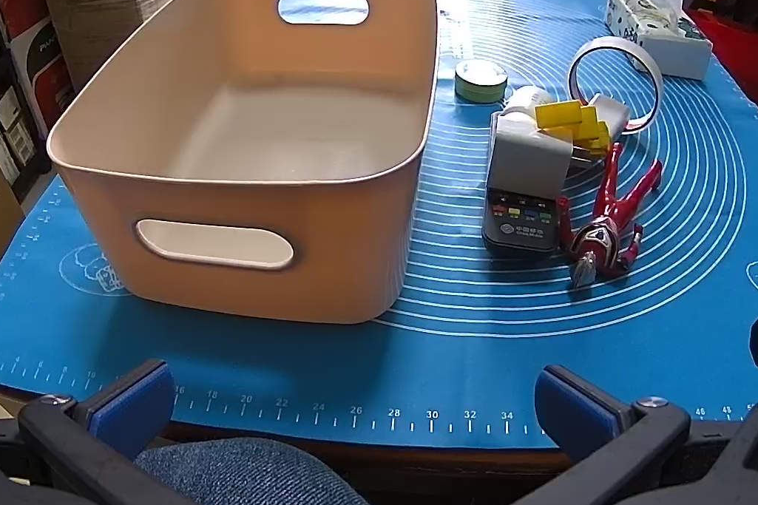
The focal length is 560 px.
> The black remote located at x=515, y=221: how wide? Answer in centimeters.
Close to 4.7 cm.
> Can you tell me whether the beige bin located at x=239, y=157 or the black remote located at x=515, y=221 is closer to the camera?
Going with the black remote.
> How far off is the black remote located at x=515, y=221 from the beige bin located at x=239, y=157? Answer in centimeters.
I get 21.2 cm.
